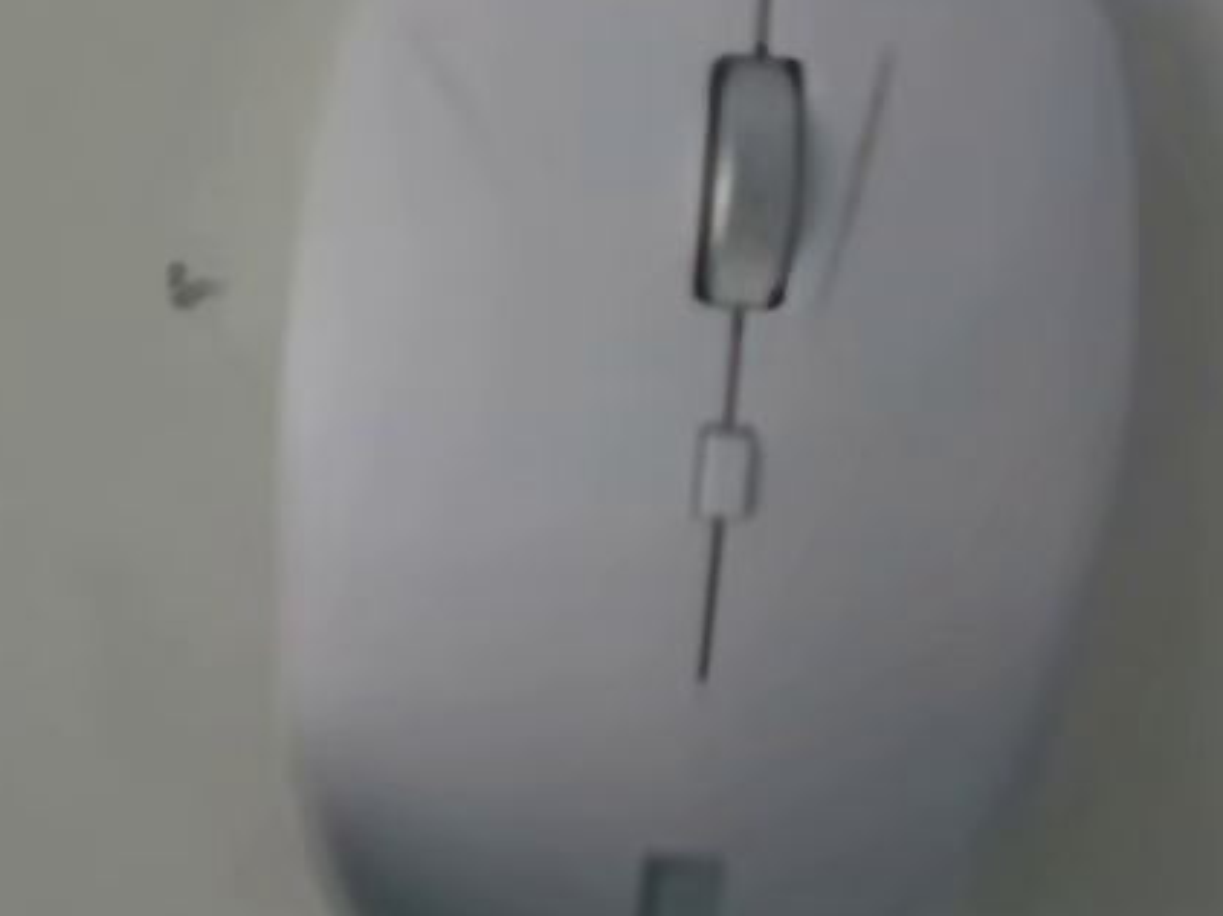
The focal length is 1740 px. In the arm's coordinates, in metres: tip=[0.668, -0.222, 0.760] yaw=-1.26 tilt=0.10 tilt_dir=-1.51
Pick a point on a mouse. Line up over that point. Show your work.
Mouse: at (705, 456)
Spot straight below the gripper: (622, 720)
Gap right in the picture ≈ 0.006 m
Gap up in the picture ≈ 0.019 m
Picture right, in the arm's axes = (cos(yaw), sin(yaw)) = (cos(-1.26), sin(-1.26)) = (0.306, -0.952)
Picture up, in the arm's axes = (-sin(yaw), cos(yaw)) = (0.952, 0.306)
Move = gap right × picture right + gap up × picture up = 0.006 × (0.306, -0.952) + 0.019 × (0.952, 0.306) = (0.020, 0.000) m
Target = tip + move = (0.668, -0.222) + (0.020, 0.000) = (0.688, -0.222) m
Length of the move = √(0.020² + 0.000²) = 0.02000 m
Already lined up (within 0.02 m)? 0.02000 ≥ 0.02, so no
